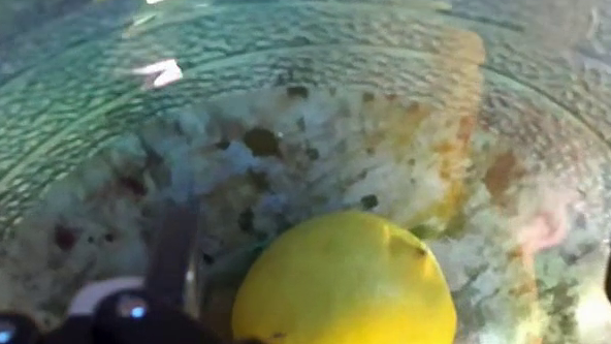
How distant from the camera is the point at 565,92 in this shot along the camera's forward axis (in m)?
0.184

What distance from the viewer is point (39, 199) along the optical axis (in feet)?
0.755

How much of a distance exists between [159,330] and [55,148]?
9.5cm

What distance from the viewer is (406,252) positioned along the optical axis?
0.203m

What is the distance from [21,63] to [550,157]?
0.467ft

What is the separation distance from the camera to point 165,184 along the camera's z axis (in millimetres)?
233

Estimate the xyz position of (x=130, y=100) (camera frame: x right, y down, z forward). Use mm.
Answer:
(-45, -18, 190)

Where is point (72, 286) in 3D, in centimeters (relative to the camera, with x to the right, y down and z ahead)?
(-7.6, 3.7, 24.2)

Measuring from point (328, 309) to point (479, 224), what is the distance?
77 millimetres

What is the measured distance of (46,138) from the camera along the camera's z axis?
184mm

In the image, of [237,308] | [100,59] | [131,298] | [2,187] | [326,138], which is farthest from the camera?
[326,138]

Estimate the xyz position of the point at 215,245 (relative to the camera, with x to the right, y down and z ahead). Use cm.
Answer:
(-2.9, 2.4, 24.2)

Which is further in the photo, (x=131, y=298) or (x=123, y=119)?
(x=123, y=119)

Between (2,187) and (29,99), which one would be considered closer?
(29,99)

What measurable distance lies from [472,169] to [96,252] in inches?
4.80

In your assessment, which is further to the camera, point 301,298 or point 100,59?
point 301,298

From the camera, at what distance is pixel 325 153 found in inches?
9.26

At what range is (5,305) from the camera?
0.786 feet

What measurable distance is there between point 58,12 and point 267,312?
0.097m

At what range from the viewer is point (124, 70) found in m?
0.173

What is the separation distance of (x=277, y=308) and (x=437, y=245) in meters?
0.074

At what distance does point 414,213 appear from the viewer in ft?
0.805

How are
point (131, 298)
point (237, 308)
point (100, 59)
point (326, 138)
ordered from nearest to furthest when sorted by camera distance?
point (131, 298), point (100, 59), point (237, 308), point (326, 138)
